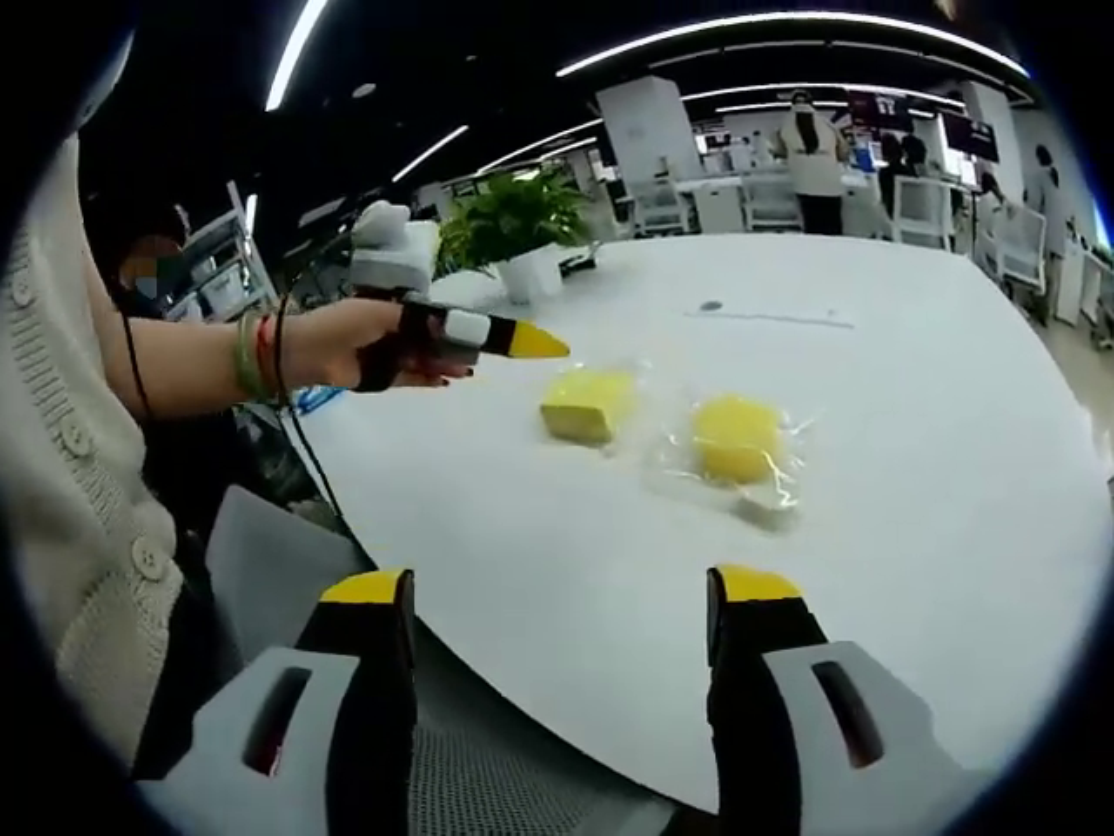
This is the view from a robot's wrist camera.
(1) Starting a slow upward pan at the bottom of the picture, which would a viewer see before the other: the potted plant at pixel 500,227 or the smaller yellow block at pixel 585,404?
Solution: the smaller yellow block
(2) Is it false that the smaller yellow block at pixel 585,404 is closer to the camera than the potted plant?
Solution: no
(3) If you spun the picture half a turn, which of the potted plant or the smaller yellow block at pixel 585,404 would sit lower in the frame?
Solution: the potted plant
